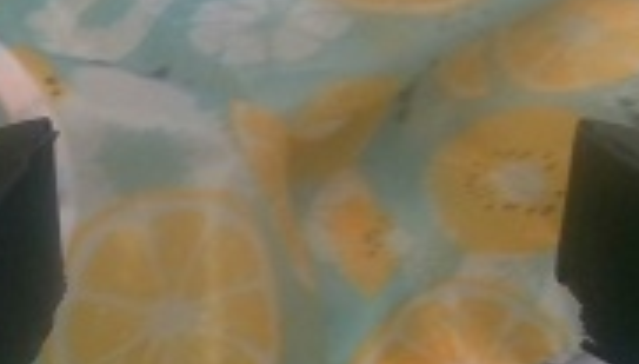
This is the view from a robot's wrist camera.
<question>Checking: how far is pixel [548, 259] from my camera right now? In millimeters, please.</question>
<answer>Approximately 183 millimeters.</answer>
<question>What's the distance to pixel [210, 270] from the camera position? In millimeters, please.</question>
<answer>The camera is 134 millimeters from pixel [210, 270].</answer>
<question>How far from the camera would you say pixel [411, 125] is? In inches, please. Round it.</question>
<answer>It's 8 inches away.</answer>
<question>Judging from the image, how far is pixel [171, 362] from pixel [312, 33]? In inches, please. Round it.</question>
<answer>Close to 4 inches.</answer>
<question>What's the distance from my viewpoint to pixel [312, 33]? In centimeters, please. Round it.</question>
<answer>Approximately 19 centimeters.</answer>
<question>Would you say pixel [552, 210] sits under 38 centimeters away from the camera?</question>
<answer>Yes.</answer>
